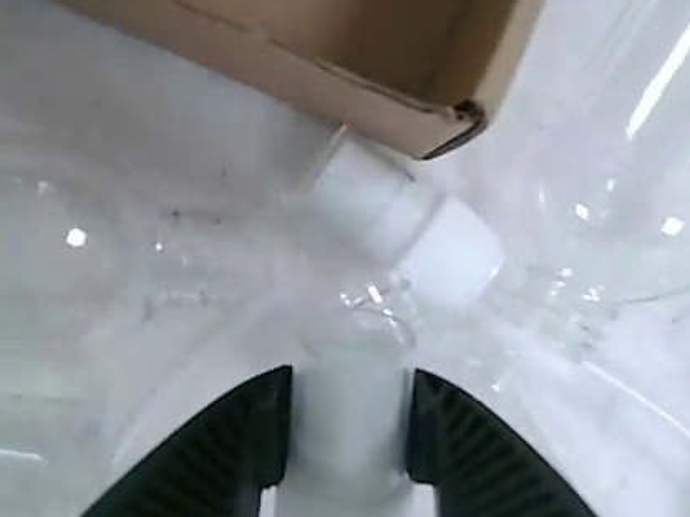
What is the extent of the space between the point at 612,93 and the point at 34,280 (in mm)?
132

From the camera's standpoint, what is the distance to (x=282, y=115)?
0.16 m

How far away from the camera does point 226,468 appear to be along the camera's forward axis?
10.7 cm

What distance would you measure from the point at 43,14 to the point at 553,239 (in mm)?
118

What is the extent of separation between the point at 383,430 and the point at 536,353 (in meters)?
0.06

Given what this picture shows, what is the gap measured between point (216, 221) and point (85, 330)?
0.04 metres

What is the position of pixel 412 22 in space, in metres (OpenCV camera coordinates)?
(0.015, -0.051, 0.162)

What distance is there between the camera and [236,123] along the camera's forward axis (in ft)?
0.53

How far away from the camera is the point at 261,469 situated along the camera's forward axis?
11.7cm

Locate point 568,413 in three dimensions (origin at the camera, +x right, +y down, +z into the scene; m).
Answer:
(0.052, 0.036, 0.170)

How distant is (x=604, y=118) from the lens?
0.546 feet

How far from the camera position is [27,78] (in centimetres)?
15.8

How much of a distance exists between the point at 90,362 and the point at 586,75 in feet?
0.41

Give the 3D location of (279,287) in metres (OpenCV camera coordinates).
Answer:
(-0.014, 0.006, 0.164)

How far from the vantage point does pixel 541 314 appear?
16.9 cm

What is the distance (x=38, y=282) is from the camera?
16.0 cm

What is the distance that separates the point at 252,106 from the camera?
161mm

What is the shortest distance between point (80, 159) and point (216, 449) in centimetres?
7.8
